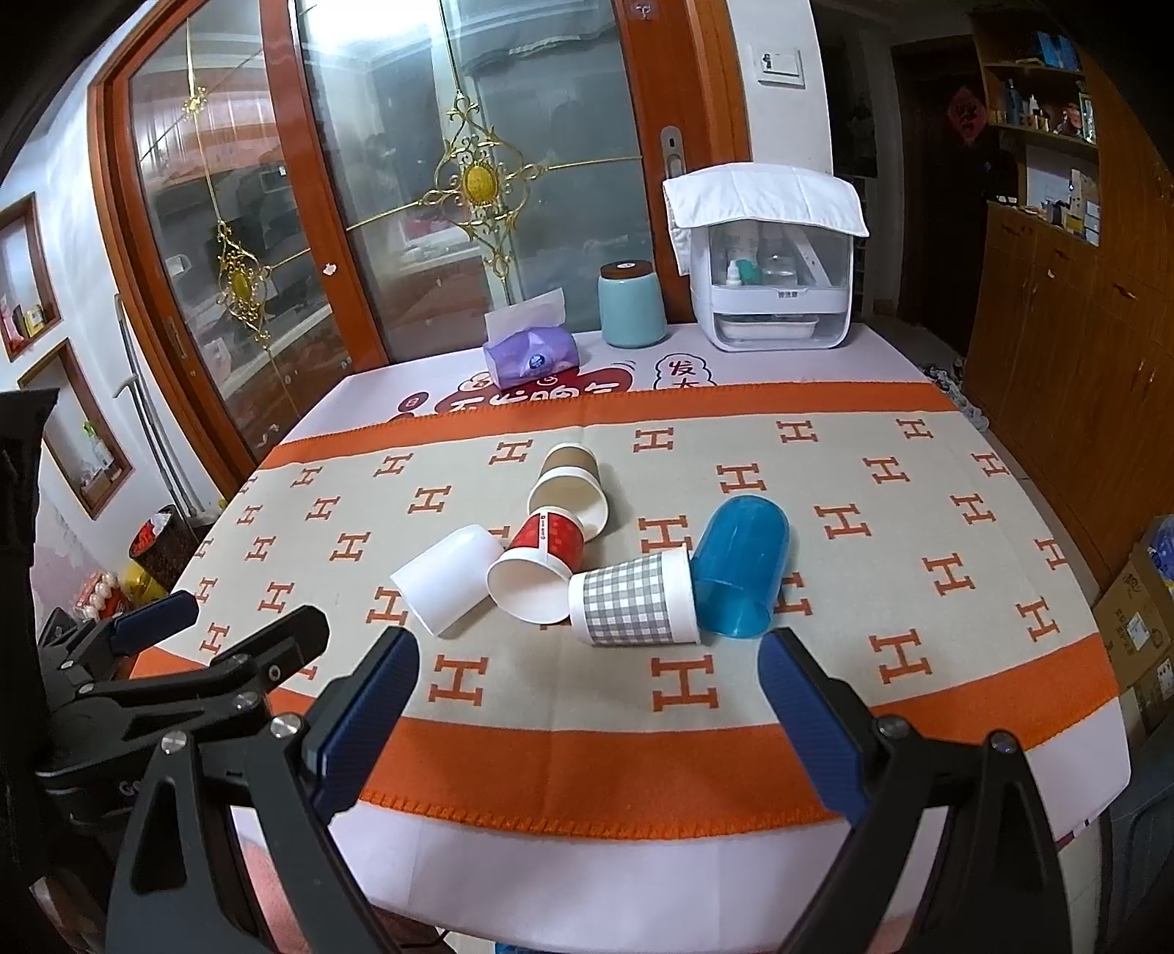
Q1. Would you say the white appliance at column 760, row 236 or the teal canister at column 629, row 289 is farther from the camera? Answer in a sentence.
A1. Of the white appliance at column 760, row 236 and the teal canister at column 629, row 289, the one with the larger depth is the teal canister.

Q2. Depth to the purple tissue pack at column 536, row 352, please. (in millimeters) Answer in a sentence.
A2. Looking through the camera, the purple tissue pack at column 536, row 352 is about 656 millimeters away.

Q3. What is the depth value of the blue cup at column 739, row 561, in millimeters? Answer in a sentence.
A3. The depth of the blue cup at column 739, row 561 is 293 millimeters.

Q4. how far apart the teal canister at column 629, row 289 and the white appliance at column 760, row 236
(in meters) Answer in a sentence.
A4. The distance separating the teal canister at column 629, row 289 and the white appliance at column 760, row 236 is roughly 0.224 meters.

